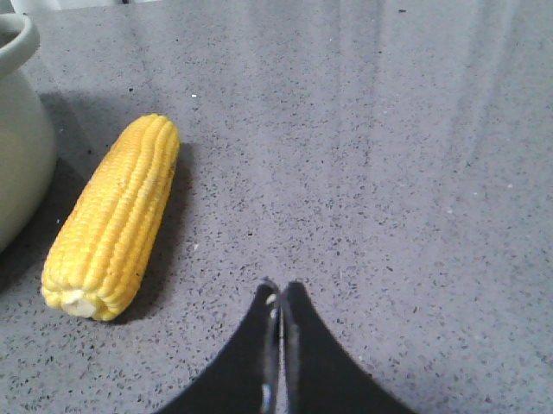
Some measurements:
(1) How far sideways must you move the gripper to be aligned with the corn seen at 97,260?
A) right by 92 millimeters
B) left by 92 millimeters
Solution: B
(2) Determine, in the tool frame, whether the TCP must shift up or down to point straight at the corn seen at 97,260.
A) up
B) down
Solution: B
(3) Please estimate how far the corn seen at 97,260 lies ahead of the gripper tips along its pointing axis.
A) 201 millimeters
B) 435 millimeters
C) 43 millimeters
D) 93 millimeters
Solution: D
